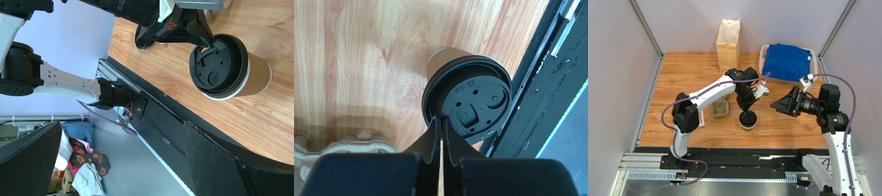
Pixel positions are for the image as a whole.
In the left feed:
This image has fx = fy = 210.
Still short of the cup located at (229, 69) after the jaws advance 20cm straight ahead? no
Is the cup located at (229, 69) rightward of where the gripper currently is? yes
